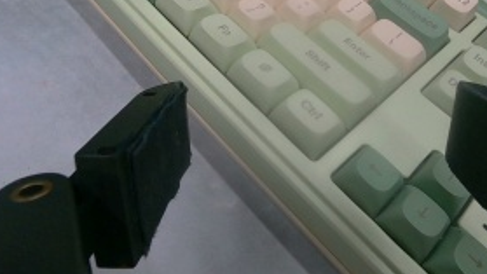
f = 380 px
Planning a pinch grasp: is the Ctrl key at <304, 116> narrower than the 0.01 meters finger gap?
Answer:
No.
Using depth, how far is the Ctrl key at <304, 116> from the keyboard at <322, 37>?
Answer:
The actual distance between the Ctrl key at <304, 116> and the keyboard at <322, 37> is close to 0.040 meters.
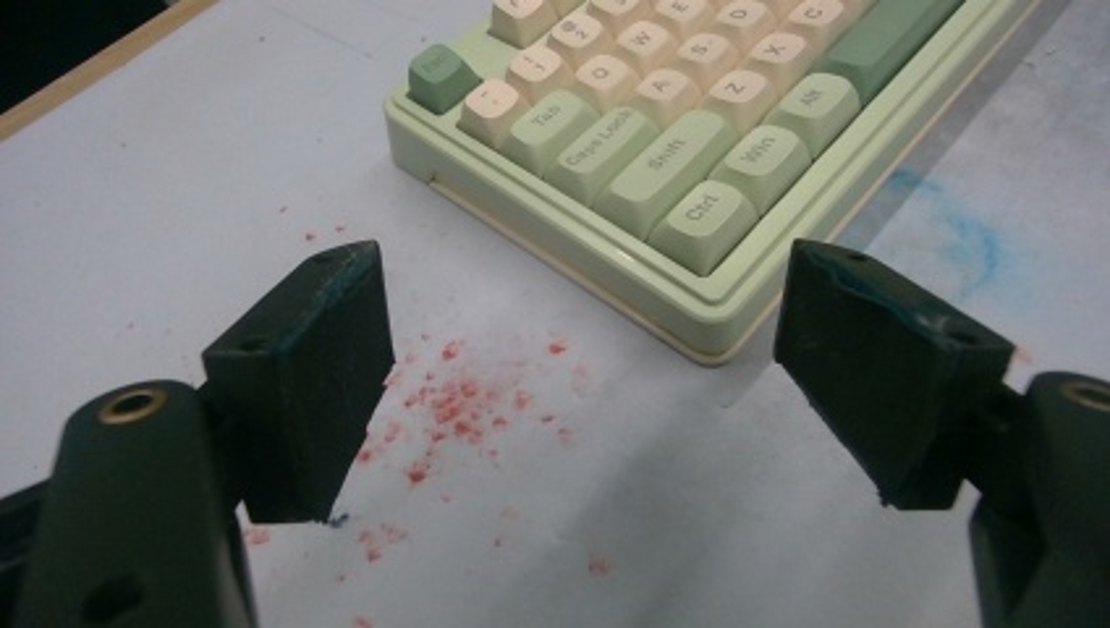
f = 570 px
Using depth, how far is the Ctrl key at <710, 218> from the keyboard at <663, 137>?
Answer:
The actual distance between the Ctrl key at <710, 218> and the keyboard at <663, 137> is close to 0.032 meters.
